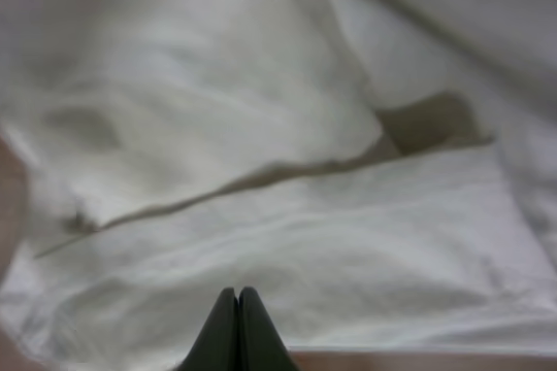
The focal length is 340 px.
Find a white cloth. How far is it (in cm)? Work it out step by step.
Location: (252, 237)
Edge pixels: (12, 269), (541, 250)
Size in pixels = √((541 − 12)² + (269 − 250)²) = 529 px
Physical size ≈ 24.0 cm
Distance = focal length × physical size / size in pixels = 340 × 24.0 / 529 = 15.4 cm
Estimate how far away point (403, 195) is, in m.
0.132
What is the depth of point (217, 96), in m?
0.113
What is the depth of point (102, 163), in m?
0.126
